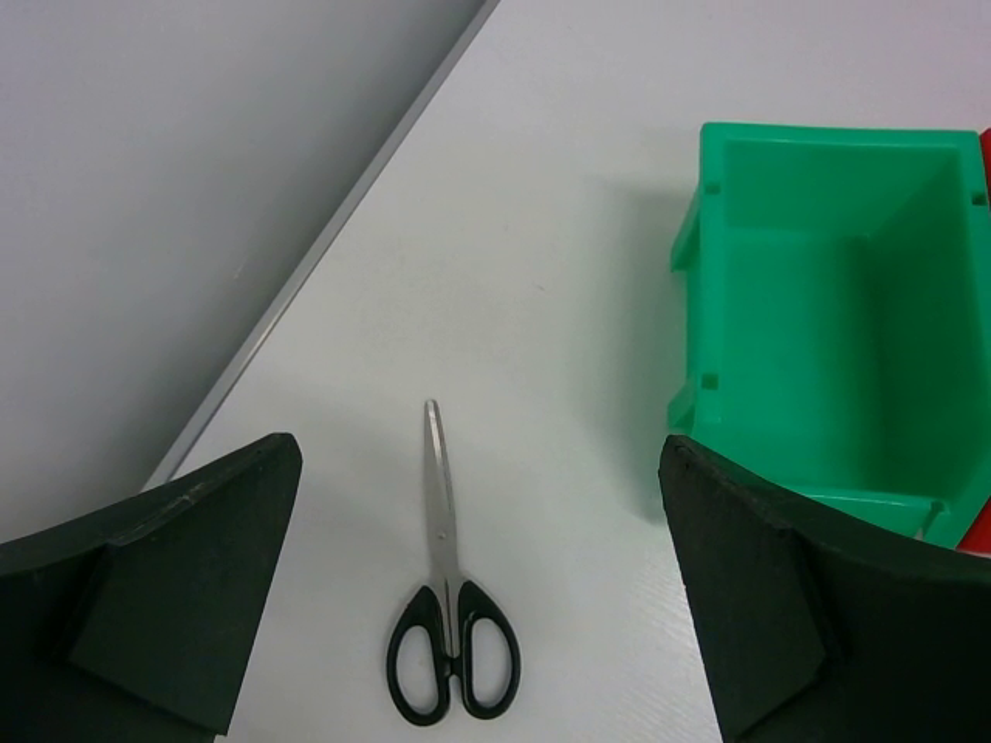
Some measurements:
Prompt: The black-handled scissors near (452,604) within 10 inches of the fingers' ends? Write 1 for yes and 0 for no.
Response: 1

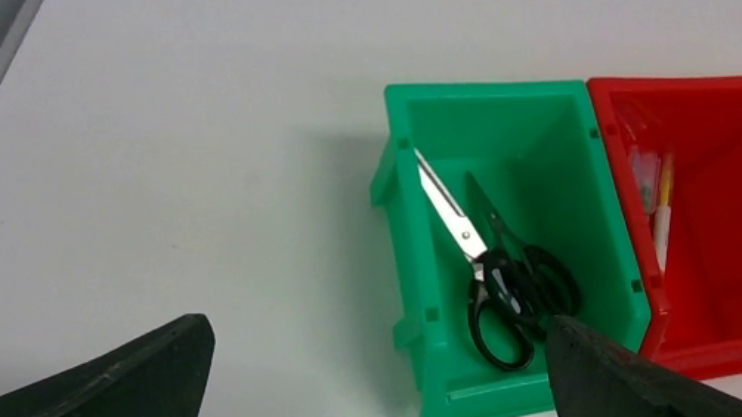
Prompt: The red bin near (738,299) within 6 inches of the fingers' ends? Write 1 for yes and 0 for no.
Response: 0

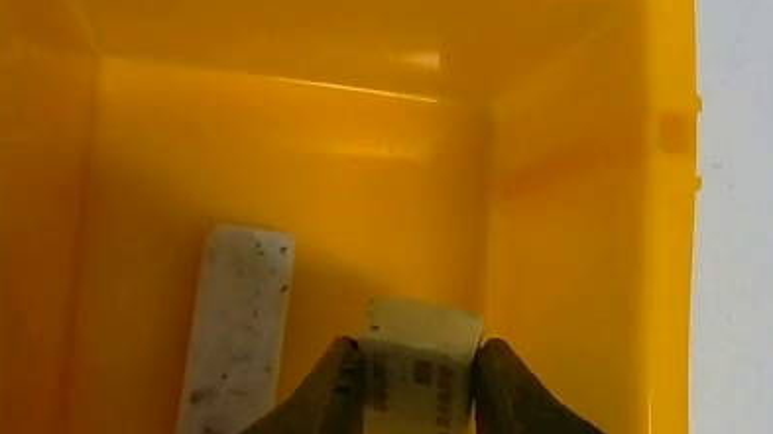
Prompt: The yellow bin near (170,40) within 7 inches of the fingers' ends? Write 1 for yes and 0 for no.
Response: 1

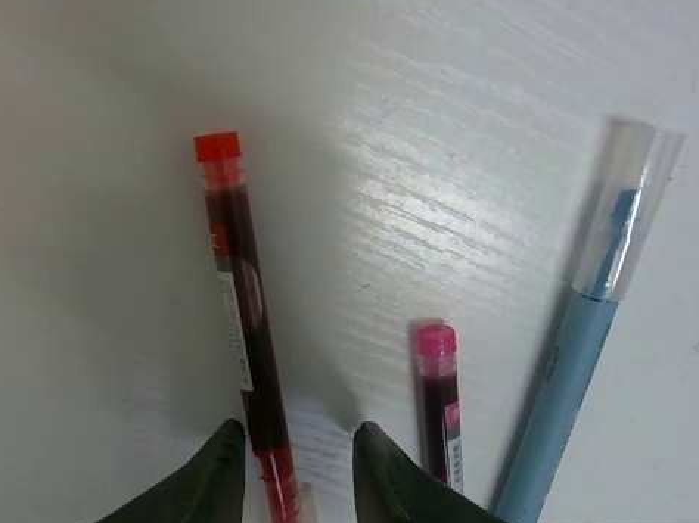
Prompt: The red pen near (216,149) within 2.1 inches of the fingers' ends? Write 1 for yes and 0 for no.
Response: 0

